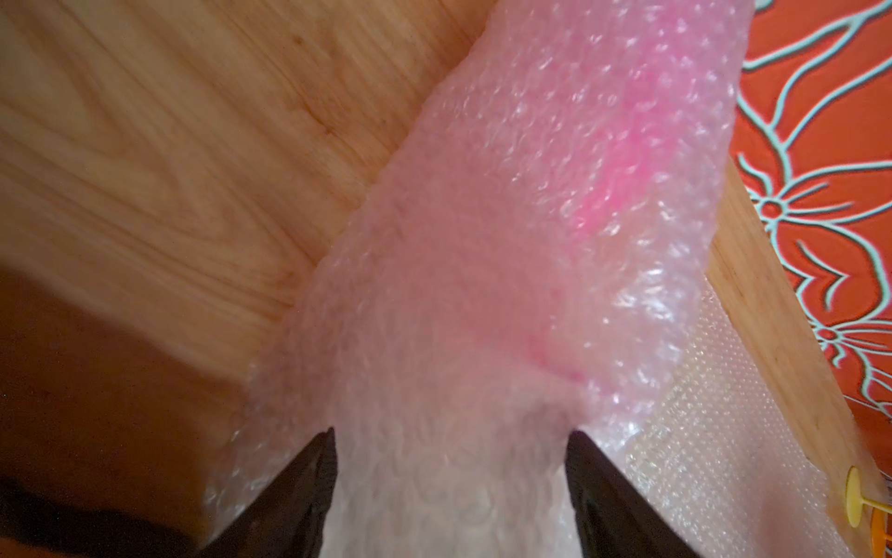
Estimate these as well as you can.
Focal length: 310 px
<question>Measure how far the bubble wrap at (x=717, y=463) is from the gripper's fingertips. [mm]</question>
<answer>292</answer>
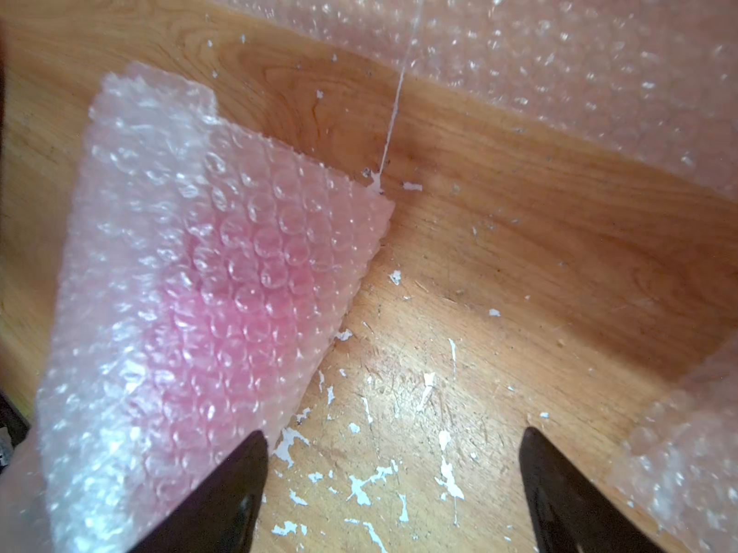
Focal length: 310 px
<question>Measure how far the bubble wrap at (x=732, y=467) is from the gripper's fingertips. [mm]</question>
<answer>127</answer>
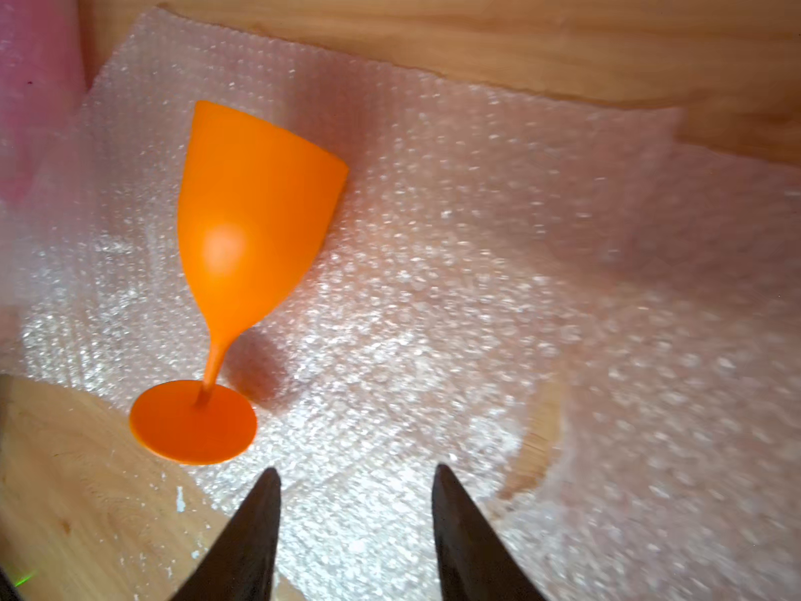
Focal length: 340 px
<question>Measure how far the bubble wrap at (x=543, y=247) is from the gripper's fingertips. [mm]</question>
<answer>140</answer>
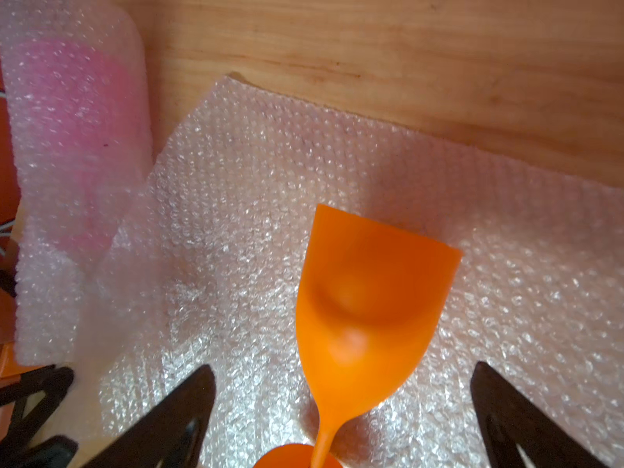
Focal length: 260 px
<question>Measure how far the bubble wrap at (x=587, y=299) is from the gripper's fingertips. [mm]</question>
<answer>150</answer>
